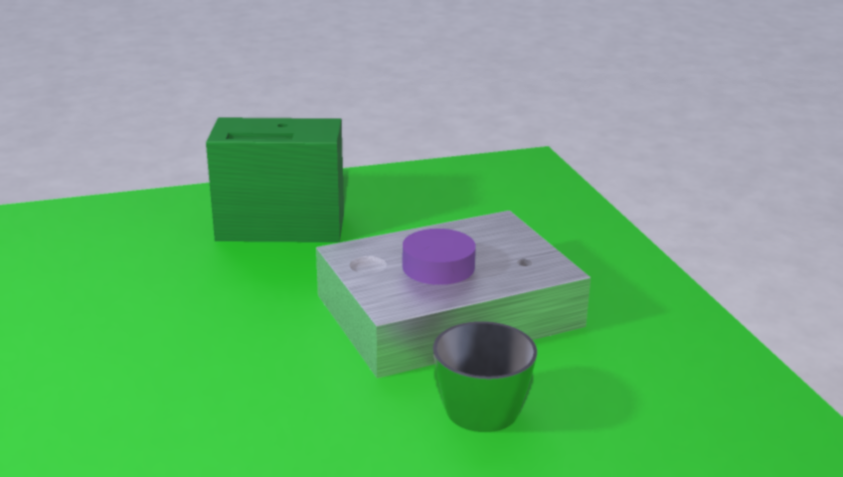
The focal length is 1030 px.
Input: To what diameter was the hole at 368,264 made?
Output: 2.2cm
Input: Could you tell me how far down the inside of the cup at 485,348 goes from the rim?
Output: 3.6cm
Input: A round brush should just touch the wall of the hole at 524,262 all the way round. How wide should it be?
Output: 0.9cm
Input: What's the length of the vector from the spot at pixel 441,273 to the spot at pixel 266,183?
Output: 16.8cm
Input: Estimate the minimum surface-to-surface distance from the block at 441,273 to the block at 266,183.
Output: 6.4cm
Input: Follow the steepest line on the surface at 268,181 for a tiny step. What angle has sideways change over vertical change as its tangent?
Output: 0 deg
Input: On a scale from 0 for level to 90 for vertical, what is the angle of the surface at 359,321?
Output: 90 deg
